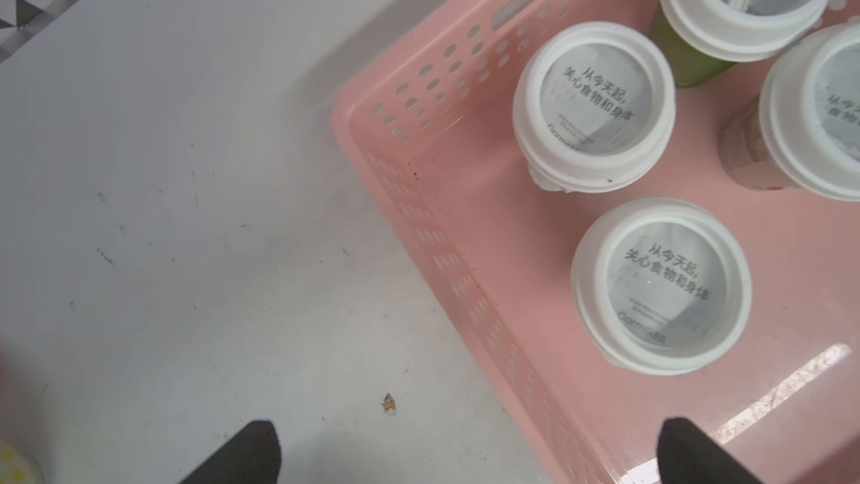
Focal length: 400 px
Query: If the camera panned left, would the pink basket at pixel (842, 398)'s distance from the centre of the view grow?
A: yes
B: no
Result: A: yes
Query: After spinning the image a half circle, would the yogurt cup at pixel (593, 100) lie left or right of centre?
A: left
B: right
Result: A: left
